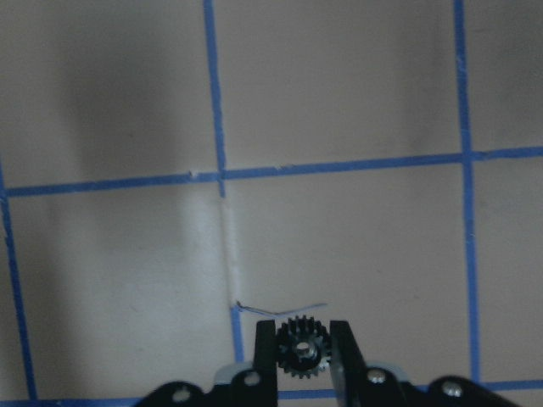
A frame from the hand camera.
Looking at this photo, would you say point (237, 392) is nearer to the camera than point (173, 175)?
Yes
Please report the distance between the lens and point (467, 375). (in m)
0.389
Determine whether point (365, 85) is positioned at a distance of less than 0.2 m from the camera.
No
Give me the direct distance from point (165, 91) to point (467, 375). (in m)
0.415
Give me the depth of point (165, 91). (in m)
0.395
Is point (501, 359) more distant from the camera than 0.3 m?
Yes
